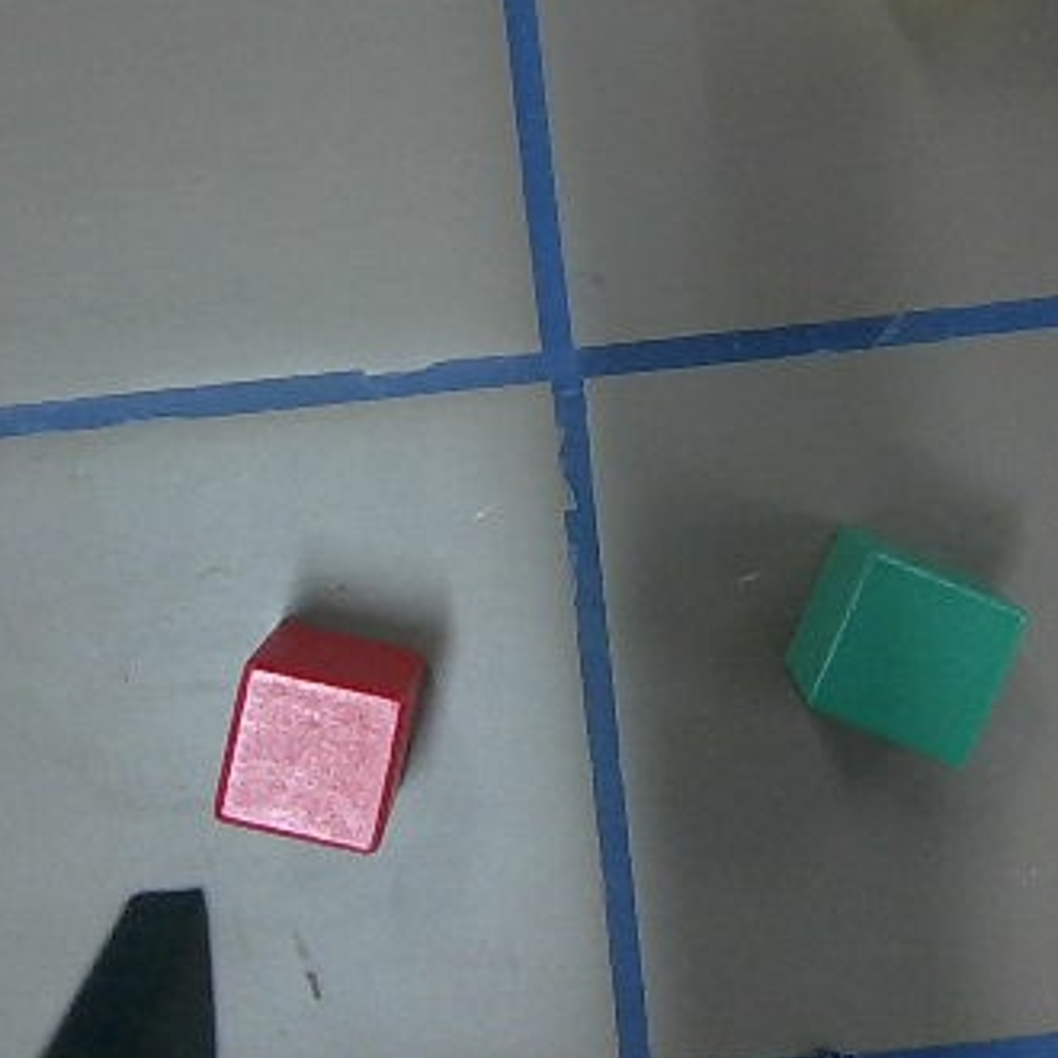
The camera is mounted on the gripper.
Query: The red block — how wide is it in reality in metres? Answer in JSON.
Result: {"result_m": 0.050}
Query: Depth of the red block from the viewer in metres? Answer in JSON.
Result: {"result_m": 0.429}
